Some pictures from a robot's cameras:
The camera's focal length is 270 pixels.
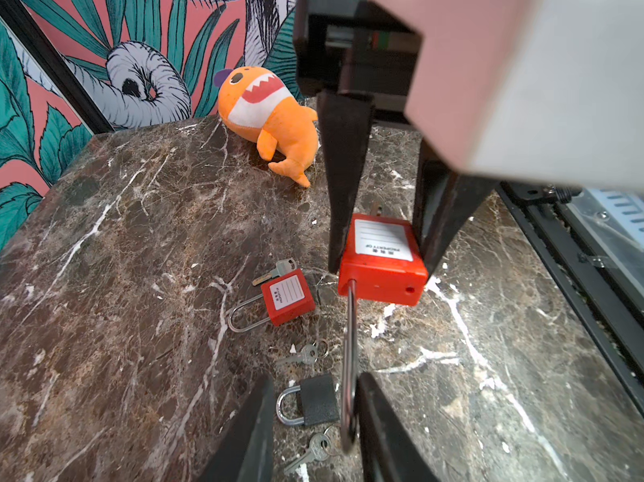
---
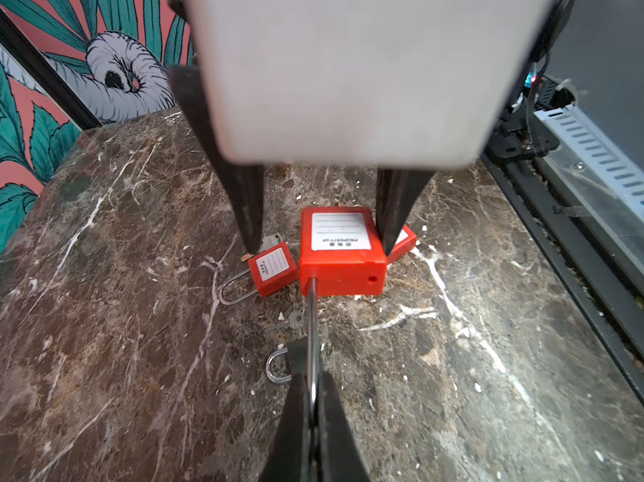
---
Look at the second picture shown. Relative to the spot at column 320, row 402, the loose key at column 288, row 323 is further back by 18.8 centimetres.
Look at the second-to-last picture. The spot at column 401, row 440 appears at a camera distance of 6.6 centimetres.
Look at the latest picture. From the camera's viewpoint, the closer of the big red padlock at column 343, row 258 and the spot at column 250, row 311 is the big red padlock at column 343, row 258.
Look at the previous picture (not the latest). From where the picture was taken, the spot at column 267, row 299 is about 27.0 centimetres away.
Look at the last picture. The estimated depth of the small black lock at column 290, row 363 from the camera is 23.7 centimetres.
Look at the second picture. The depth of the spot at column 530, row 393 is 20.9 centimetres.
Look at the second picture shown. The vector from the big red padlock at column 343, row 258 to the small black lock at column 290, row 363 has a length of 15.5 centimetres.
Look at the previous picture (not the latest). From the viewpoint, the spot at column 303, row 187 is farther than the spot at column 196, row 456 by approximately 17.0 centimetres.
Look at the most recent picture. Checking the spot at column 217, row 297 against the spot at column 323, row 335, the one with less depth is the spot at column 323, row 335.
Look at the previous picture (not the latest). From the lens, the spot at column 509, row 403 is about 21.7 centimetres away.
